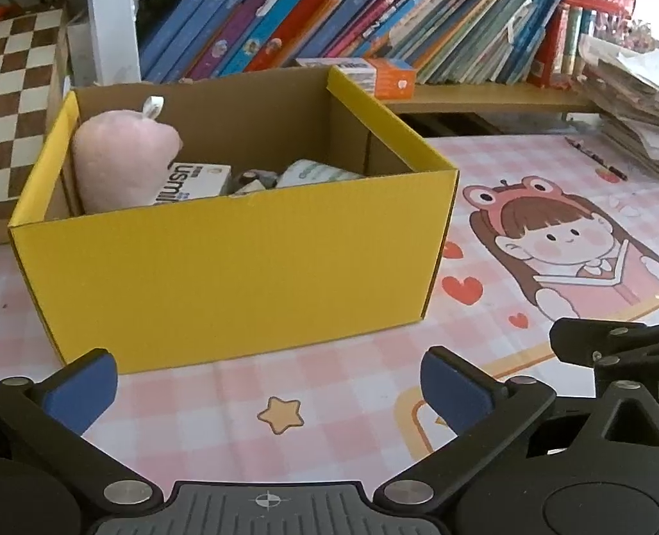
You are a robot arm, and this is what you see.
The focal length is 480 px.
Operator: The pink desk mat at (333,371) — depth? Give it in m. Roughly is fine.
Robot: Looks like 0.30 metres.
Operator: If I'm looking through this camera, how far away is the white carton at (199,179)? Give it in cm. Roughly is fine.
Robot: Roughly 38 centimetres from the viewpoint.
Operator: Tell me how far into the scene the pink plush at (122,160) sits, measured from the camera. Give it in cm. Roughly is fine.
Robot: The camera is 31 centimetres from the pink plush at (122,160).
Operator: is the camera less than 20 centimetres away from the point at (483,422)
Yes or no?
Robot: yes
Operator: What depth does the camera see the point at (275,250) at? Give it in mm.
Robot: The camera is 248 millimetres from the point at (275,250).
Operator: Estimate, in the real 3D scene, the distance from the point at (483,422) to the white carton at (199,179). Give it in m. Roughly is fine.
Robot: Around 0.34 metres, point to point.
